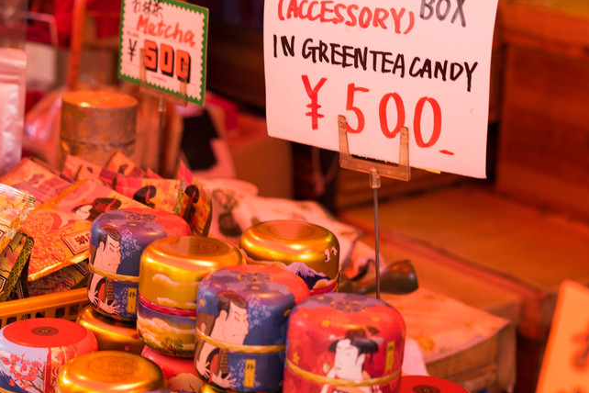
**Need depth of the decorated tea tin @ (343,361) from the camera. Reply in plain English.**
Close to 32.8 in.

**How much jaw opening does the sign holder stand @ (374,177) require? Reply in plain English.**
Something like 1.8 in.

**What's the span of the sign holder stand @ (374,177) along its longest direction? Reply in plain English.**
Around 4.8 in, longest side.

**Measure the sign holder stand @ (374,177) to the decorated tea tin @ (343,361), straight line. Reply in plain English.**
It comes to 7.2 in.

